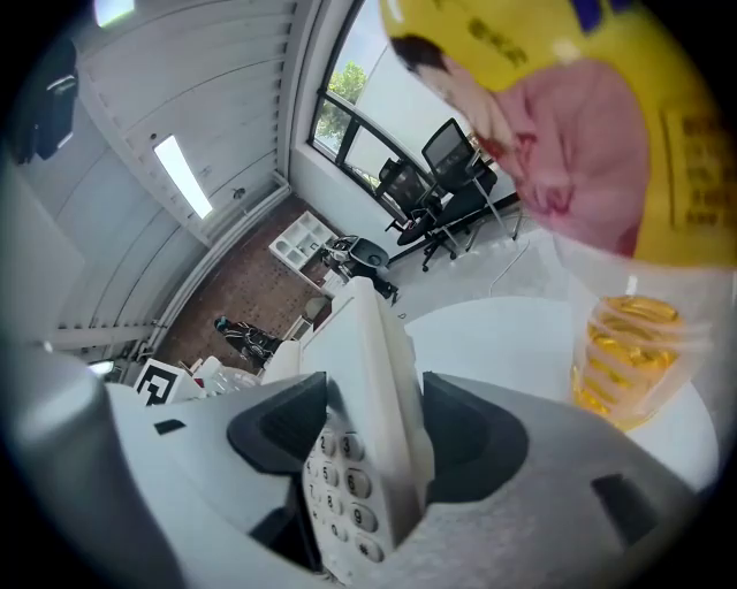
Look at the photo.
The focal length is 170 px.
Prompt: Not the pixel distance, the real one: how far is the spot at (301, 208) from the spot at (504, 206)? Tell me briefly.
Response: Roughly 3.49 metres in a straight line.

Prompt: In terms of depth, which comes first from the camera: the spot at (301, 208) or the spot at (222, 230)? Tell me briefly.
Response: The spot at (222, 230).

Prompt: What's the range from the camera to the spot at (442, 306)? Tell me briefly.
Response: Close to 1.32 metres.

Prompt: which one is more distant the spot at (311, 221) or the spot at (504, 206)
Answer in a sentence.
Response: I'd go with the spot at (311, 221).

